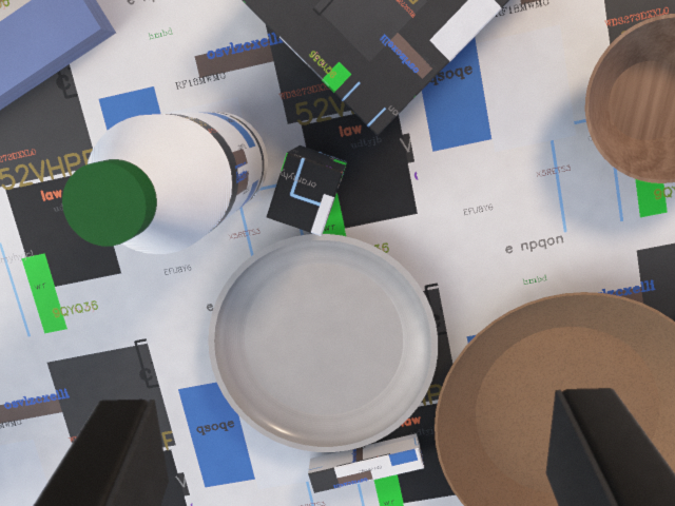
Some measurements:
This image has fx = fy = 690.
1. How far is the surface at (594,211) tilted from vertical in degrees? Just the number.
90
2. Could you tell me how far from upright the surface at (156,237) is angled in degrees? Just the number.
25
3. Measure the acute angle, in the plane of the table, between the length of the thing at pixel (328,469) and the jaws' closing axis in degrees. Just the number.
14
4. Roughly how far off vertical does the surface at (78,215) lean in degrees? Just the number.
90
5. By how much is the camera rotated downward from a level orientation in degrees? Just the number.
78
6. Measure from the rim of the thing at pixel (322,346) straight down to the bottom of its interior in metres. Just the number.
0.01
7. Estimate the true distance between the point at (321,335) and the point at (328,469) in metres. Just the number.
0.09
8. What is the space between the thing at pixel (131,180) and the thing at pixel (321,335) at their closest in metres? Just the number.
0.03
